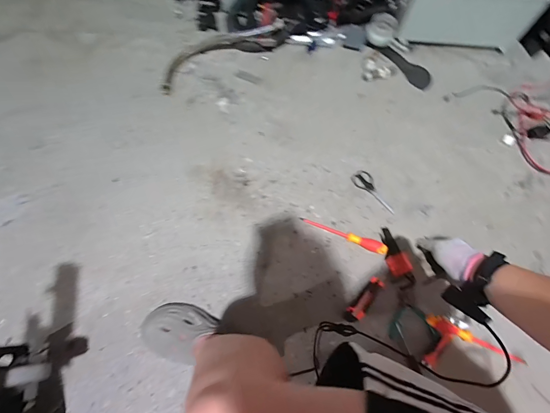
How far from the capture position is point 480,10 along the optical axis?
953mm

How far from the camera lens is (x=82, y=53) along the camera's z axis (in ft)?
3.392

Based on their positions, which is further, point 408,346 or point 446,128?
point 446,128

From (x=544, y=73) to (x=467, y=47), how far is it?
0.932 ft

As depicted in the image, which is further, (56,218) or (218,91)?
(218,91)

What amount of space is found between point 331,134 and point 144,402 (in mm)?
915

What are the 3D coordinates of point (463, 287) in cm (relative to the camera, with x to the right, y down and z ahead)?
(31.3, 13.4, 49.2)

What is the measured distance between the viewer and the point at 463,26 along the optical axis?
1.004 metres

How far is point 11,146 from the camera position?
87.3cm

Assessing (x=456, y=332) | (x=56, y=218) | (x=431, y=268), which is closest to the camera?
(x=431, y=268)

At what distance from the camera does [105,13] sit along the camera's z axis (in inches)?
42.95

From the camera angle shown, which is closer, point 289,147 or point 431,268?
point 431,268

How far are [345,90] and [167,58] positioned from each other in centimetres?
65.8

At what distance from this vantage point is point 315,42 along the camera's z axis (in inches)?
43.26

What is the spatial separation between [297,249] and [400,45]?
0.853m

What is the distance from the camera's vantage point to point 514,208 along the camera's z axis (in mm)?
884

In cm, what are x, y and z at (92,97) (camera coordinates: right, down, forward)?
(-60.7, -36.3, 98.9)

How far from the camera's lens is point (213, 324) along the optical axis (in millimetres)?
712

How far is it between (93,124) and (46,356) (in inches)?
26.48

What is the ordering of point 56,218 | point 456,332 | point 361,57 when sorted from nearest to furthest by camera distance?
point 456,332, point 56,218, point 361,57

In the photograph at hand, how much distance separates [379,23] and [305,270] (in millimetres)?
918

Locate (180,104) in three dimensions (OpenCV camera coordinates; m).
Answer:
(-0.329, -0.354, 1.034)

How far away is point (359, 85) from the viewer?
3.437 ft
